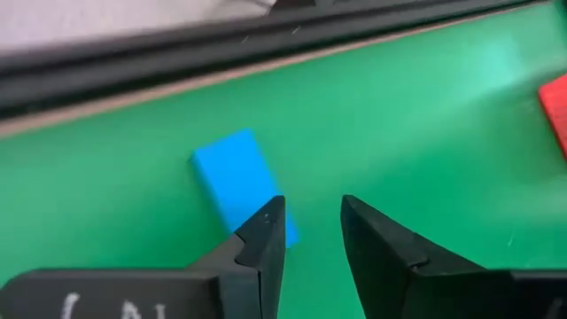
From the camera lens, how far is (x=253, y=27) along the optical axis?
0.14 m

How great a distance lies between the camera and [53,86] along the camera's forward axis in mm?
109

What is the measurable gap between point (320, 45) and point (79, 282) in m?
0.16

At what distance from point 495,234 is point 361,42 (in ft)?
0.53

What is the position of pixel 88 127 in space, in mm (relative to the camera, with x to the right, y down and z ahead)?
(-81, -14, 116)

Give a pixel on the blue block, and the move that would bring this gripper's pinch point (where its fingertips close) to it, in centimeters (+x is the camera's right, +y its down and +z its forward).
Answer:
(236, 180), offset (-3.2, -1.1, 1.9)

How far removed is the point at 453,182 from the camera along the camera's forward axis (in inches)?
7.51

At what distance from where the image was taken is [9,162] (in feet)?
0.34

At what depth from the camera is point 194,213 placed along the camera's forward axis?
0.13 metres

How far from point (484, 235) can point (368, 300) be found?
0.16 meters

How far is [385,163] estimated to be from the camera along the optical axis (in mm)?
171

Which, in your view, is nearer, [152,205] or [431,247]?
[431,247]

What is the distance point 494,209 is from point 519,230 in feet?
0.10

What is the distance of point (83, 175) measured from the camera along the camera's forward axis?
0.367 ft

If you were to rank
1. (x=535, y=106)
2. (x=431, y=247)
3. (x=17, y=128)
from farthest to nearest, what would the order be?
(x=535, y=106)
(x=17, y=128)
(x=431, y=247)

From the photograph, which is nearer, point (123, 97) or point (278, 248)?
point (278, 248)

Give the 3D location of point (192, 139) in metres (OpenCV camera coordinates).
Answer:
(-0.043, -0.010, 0.131)

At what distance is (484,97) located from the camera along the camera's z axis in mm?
221
